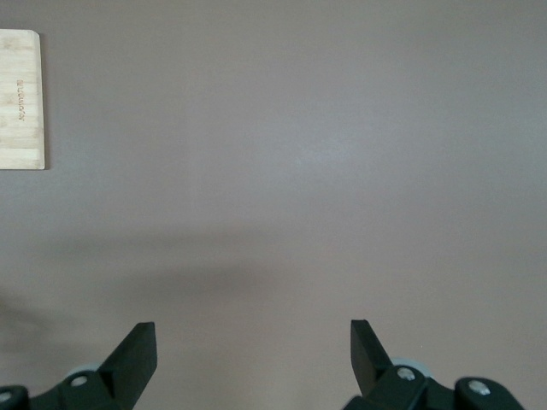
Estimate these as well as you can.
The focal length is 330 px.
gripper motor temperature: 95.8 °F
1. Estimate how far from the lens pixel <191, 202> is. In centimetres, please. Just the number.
59.7
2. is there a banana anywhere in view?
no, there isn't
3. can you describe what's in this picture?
it's a view looking down at a plain, mostly empty greyish surface with soft reflections and some blurry shadows. a pale wooden board with small reddish lettering pokes in at the upper left. two dark gripper fingers stick up from the bottom edge.
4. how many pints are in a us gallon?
8 pints
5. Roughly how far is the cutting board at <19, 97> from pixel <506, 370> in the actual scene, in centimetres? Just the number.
102.0
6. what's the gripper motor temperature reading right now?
the gripper motor is reading 95.8 °F.
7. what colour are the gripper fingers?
black
